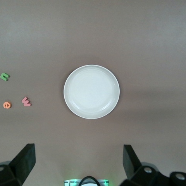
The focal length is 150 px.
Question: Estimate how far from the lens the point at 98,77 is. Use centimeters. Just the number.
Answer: 53.8

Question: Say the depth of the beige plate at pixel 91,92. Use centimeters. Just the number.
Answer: 55.2

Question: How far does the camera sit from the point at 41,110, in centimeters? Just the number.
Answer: 56.8

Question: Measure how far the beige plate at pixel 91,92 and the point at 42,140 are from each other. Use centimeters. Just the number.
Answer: 28.1

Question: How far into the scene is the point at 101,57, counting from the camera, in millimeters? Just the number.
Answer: 527

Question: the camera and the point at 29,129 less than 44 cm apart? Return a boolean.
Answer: False

